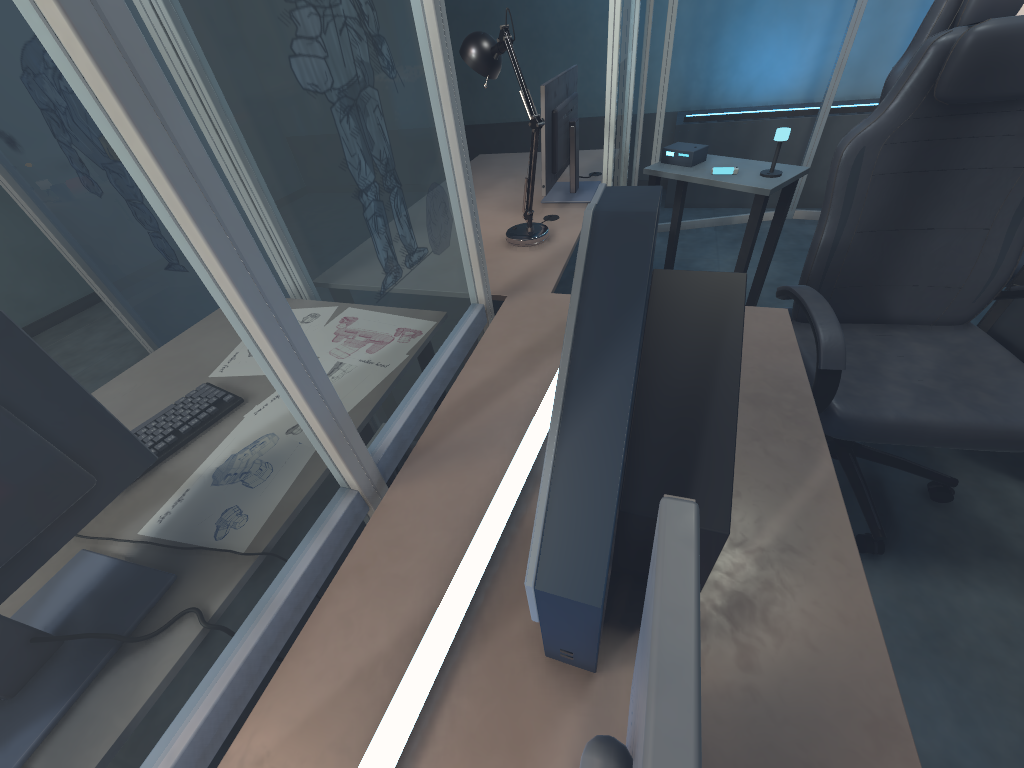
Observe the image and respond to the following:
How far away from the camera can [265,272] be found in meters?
0.444

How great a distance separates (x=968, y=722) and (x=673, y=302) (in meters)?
1.293

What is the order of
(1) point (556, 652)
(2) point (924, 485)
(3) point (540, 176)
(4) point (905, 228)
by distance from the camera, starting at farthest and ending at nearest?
(3) point (540, 176)
(2) point (924, 485)
(4) point (905, 228)
(1) point (556, 652)

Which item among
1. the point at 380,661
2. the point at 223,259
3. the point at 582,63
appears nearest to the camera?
the point at 223,259

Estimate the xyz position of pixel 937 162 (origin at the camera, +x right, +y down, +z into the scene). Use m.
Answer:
(1.042, -0.542, 0.998)

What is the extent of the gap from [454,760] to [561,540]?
0.281 meters

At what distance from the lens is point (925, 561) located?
119.4 cm

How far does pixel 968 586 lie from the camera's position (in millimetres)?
1135

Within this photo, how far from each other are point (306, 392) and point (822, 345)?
3.519 feet

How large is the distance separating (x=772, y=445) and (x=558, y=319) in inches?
20.63

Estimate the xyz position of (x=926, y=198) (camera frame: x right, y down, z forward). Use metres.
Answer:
(1.057, -0.473, 1.039)

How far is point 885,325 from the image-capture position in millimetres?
1224

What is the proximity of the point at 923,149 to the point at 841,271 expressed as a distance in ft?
1.007

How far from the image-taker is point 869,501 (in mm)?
1222

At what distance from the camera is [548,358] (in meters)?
0.889

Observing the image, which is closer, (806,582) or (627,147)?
(806,582)

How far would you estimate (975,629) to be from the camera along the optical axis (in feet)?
3.482

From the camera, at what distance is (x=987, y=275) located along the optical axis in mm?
1079

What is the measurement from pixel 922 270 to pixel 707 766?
4.496 ft

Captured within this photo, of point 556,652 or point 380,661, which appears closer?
point 556,652

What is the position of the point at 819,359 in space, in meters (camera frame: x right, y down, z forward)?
(0.713, -0.057, 0.945)

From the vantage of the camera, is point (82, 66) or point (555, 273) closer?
point (82, 66)

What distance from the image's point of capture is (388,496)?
66.7cm
